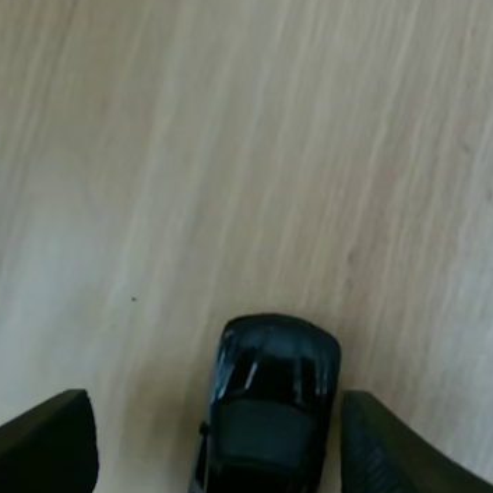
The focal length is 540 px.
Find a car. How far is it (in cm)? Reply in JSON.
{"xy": [261, 440], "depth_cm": 11.2}
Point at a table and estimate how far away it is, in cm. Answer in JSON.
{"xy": [455, 134], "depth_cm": 13.1}
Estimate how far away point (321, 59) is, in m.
0.133
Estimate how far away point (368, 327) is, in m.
0.131
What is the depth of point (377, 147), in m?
0.132
